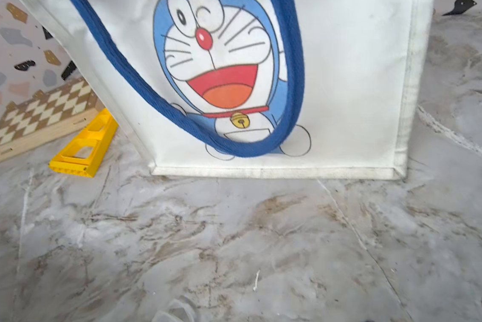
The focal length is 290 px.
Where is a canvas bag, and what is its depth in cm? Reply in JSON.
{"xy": [241, 35], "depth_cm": 22.0}
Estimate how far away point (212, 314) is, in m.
0.27
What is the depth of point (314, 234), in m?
0.28
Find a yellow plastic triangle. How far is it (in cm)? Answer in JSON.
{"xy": [94, 138], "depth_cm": 47.4}
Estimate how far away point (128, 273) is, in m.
0.32
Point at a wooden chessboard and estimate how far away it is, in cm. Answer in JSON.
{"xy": [57, 113], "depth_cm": 51.9}
